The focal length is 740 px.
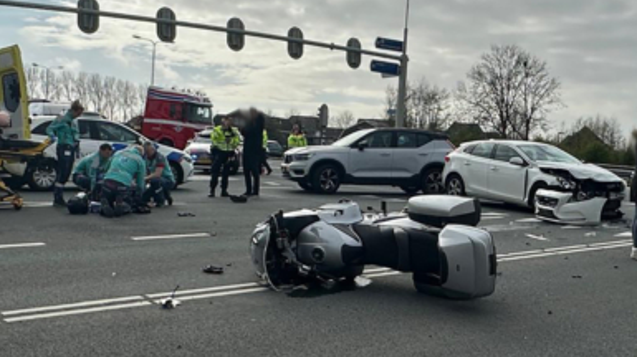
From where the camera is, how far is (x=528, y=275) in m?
7.80

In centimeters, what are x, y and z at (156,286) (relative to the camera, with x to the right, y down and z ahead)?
(-144, 97, 670)

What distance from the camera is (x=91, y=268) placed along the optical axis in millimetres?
7479

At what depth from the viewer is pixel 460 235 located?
19.5 feet

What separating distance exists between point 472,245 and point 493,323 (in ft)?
2.10

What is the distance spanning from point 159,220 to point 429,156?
27.1 feet

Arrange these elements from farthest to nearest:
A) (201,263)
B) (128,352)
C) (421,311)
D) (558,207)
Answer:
1. (558,207)
2. (201,263)
3. (421,311)
4. (128,352)

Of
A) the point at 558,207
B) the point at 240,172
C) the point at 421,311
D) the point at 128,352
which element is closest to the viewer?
the point at 128,352

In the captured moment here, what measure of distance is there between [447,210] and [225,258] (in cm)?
307

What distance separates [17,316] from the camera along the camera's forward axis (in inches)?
216

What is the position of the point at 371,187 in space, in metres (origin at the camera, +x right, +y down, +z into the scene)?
(1.52, 0.26, 20.82)

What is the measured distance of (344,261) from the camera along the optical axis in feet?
20.9

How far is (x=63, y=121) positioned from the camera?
14.4 m

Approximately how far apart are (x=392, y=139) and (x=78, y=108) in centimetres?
744

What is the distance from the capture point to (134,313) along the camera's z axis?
5.69 metres

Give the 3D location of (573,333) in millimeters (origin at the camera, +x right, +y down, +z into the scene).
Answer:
(1909, 1159, 5395)

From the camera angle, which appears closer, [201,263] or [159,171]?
[201,263]

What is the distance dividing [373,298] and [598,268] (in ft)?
11.2

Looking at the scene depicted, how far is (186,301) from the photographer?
6.12m

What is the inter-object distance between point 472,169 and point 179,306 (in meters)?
11.0

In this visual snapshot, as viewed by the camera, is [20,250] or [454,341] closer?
[454,341]

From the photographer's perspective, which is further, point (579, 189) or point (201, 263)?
point (579, 189)

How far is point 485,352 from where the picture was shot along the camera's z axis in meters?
4.82
